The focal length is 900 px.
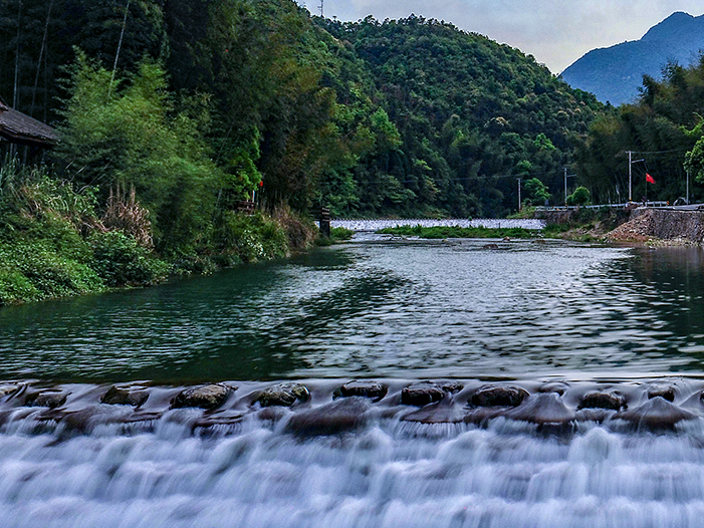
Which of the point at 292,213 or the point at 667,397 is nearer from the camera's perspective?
the point at 667,397

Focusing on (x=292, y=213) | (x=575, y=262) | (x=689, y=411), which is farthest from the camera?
(x=292, y=213)

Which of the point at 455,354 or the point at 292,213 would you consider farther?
the point at 292,213

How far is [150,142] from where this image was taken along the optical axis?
26.4m

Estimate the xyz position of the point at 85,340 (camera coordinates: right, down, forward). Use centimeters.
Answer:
(-394, 114, 1327)

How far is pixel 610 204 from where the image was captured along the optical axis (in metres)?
77.1

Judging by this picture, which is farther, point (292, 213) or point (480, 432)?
point (292, 213)

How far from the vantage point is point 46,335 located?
13721mm

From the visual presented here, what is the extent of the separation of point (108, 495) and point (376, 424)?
2306mm

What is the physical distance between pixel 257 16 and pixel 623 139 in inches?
1898

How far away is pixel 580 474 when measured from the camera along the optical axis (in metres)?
7.03

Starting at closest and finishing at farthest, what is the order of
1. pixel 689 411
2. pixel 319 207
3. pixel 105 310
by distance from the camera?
pixel 689 411, pixel 105 310, pixel 319 207

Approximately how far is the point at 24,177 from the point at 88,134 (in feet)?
8.65

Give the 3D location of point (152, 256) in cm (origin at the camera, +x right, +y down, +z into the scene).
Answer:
(-555, -20, 2492)

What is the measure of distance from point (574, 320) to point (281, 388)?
28.7ft

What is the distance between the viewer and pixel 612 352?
12.2m

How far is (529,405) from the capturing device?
26.4 ft

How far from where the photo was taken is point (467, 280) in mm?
26650

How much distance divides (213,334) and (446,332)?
12.3 ft

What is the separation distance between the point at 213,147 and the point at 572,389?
27.9 metres

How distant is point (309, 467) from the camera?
7306 mm

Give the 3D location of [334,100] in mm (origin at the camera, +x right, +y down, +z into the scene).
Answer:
(-930, -8872, 48998)

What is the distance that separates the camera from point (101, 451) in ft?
24.8
